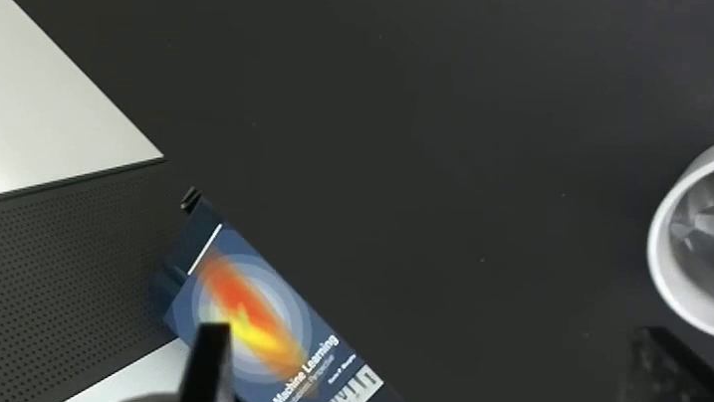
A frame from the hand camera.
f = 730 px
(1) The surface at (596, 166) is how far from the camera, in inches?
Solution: Close to 18.8 in.
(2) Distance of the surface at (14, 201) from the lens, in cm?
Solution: That's 101.1 cm.
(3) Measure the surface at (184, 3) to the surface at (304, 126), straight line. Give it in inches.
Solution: They're about 5.4 in apart.
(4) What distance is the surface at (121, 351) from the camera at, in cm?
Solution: Estimated at 95.4 cm.
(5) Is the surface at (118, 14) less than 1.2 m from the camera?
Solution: yes
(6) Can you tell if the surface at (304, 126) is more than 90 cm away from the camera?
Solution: no
